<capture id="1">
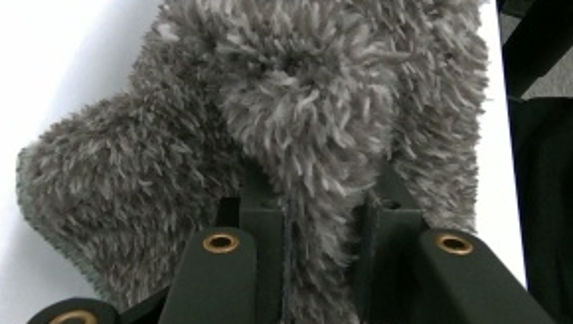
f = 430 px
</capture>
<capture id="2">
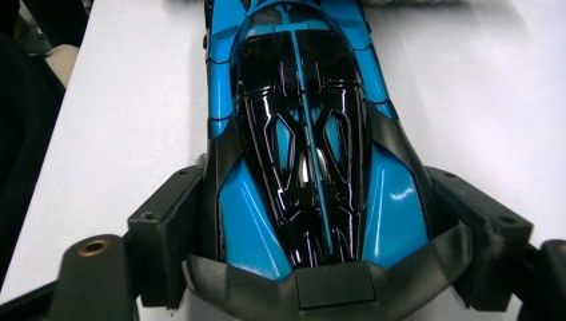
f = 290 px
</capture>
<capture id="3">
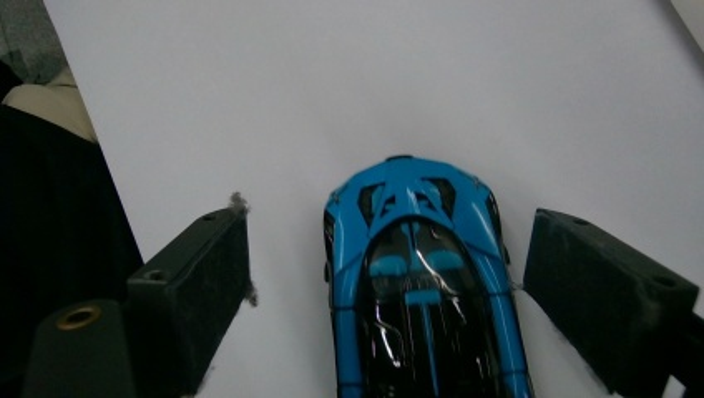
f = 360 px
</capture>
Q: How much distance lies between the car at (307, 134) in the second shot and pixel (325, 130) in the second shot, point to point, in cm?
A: 0.5cm.
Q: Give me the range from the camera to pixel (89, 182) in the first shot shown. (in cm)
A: 10.1cm.
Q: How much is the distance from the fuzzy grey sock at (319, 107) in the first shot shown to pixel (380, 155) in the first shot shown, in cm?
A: 1.6cm.
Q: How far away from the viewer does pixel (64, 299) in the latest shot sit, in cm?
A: 23.8cm.
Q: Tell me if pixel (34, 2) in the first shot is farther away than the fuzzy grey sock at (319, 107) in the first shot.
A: Yes.
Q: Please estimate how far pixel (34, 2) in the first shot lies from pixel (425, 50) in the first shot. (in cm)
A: 17.0cm.
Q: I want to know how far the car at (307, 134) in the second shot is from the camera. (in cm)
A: 7.8cm.
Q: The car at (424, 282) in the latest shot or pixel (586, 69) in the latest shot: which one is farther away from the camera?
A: Pixel (586, 69) in the latest shot.
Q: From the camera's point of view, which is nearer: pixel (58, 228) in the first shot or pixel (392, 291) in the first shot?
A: Pixel (392, 291) in the first shot.
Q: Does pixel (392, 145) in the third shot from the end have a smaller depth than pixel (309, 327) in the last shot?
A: Yes.
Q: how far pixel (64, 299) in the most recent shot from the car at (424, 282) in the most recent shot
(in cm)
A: 24.7cm.
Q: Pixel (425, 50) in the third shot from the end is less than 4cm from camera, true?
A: No.
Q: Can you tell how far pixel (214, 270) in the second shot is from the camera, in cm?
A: 6.3cm.
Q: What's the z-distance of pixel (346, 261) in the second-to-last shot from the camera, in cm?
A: 6.8cm.
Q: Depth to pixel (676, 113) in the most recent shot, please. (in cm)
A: 16.2cm.
